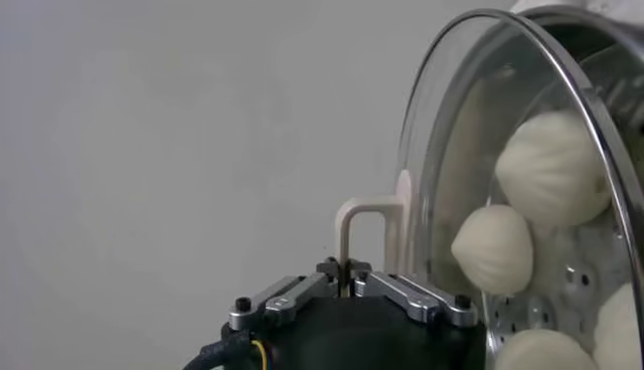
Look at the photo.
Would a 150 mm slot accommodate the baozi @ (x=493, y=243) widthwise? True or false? true
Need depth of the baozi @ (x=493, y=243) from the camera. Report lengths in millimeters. That's 271 mm.
